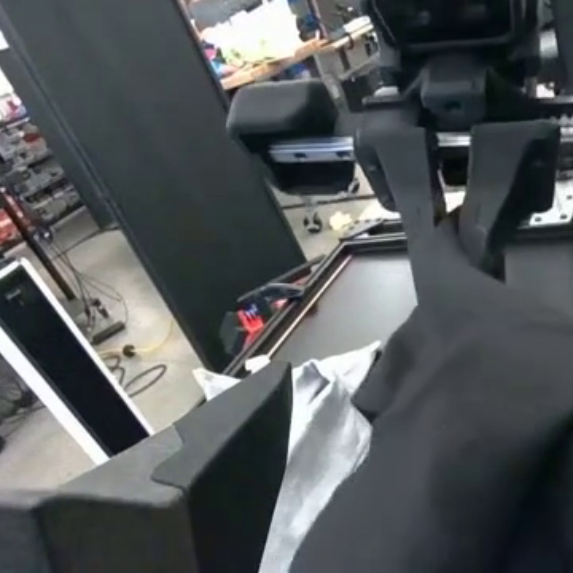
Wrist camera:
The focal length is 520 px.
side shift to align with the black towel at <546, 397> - 0.8 inches to the right
